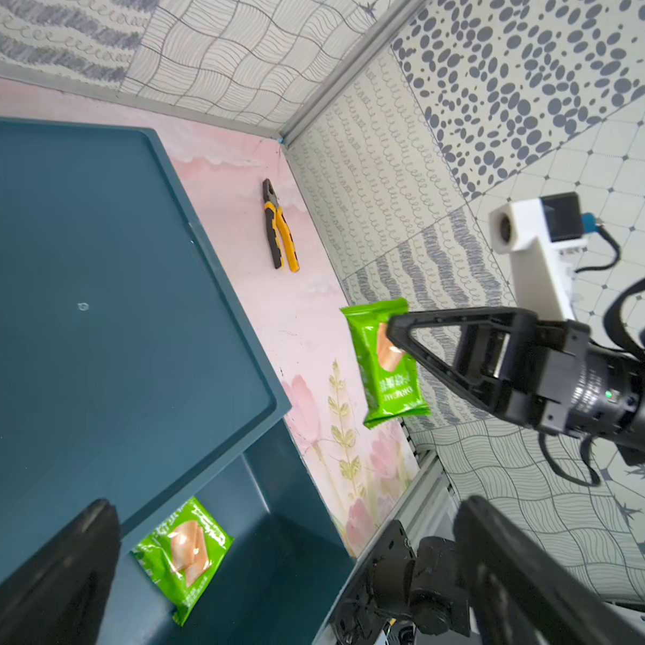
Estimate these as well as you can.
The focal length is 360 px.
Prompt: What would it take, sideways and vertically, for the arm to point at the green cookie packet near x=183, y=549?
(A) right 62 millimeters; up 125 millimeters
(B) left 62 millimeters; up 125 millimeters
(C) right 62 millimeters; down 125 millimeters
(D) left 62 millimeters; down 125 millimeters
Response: (D) left 62 millimeters; down 125 millimeters

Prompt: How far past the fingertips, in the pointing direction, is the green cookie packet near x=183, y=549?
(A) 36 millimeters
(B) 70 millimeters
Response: (B) 70 millimeters

